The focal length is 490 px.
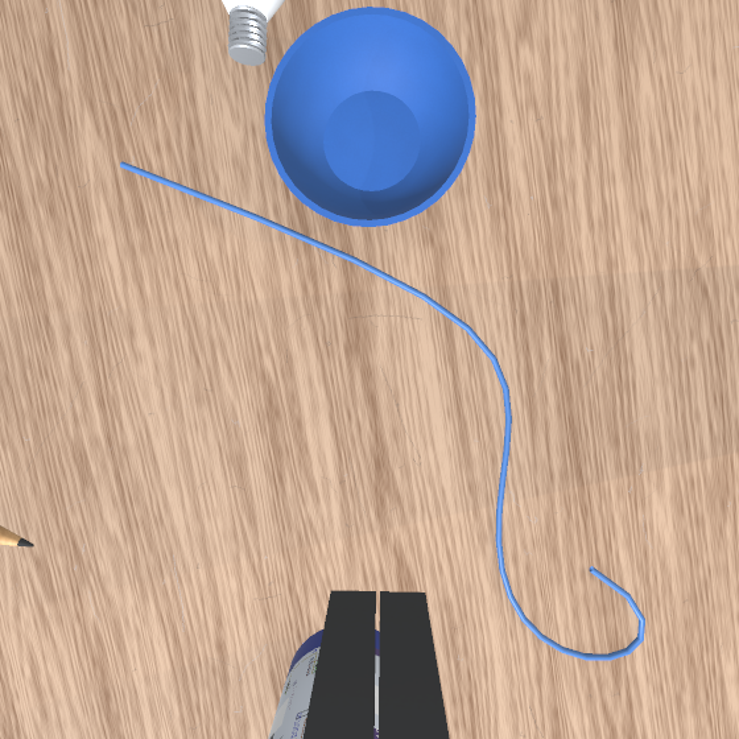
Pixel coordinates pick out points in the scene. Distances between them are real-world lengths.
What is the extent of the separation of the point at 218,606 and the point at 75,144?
0.251 metres

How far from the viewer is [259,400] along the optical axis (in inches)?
10.00

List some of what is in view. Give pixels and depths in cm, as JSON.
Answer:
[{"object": "bowl", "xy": [370, 116], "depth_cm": 23.5}]

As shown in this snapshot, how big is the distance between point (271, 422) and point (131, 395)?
75 millimetres

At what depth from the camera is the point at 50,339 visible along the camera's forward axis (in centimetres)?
25.7

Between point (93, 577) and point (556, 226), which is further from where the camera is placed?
point (93, 577)

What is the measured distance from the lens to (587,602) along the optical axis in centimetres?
25.5

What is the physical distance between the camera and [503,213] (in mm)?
240

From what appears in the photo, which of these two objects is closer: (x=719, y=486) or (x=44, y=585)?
(x=719, y=486)

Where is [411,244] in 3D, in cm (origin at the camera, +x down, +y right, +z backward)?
(-6.2, 2.1, -24.4)

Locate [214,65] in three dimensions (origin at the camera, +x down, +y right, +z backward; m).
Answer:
(-0.149, -0.076, -0.241)

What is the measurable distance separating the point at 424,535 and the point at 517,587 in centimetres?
5.6

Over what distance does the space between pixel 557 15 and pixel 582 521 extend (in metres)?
0.247

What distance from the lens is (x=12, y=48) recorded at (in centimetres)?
24.4

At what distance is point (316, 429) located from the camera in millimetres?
254

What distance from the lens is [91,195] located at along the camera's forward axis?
249 mm

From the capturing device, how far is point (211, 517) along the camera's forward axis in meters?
0.261

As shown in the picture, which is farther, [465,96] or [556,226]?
[556,226]
